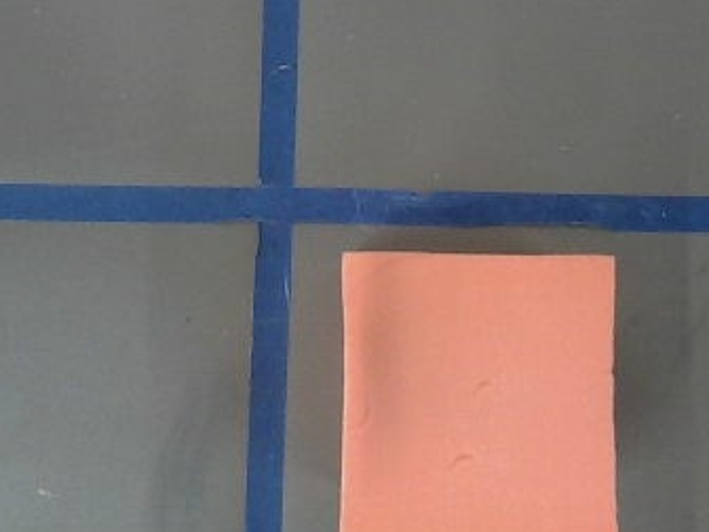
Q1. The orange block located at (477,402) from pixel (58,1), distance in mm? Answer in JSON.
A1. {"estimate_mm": 158}

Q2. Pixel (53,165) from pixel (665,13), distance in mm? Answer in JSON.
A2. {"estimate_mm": 169}

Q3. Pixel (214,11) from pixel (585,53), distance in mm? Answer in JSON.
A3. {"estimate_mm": 100}

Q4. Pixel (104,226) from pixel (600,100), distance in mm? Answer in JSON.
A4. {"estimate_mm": 137}

